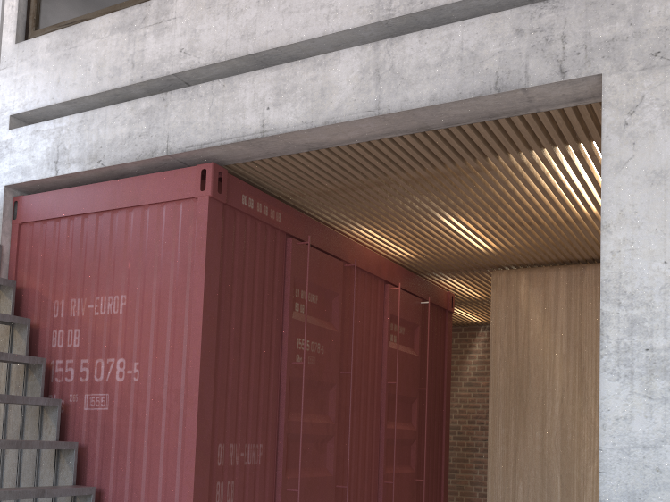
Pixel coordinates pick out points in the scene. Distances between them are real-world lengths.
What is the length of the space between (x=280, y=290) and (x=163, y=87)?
65.7 inches

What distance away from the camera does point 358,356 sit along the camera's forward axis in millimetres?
7084

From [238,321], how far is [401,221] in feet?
6.27

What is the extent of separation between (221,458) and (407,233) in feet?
9.54

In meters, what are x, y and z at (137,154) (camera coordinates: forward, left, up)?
(5.44, 1.35, 0.66)

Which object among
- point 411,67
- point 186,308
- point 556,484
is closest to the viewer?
point 411,67

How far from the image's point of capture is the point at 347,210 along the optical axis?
6436 millimetres

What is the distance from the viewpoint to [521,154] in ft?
17.2

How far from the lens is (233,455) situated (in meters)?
5.21

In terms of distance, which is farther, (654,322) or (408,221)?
(408,221)

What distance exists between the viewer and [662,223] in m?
3.77

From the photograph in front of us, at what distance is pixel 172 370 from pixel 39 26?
310cm

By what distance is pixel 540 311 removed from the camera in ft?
25.8

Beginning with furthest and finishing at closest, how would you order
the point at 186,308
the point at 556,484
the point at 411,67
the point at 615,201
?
the point at 556,484, the point at 186,308, the point at 411,67, the point at 615,201

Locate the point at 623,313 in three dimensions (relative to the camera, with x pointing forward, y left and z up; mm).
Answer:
(3753, -1346, -296)

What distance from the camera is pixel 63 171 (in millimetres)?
5745

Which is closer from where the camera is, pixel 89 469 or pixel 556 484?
pixel 89 469

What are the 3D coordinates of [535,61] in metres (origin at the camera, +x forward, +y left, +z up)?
(4.26, -1.01, 0.95)

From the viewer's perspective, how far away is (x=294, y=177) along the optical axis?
18.6 ft

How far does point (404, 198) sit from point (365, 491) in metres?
2.76

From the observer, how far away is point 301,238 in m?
6.26

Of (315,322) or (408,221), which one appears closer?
(315,322)

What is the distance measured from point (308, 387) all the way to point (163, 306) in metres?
1.54
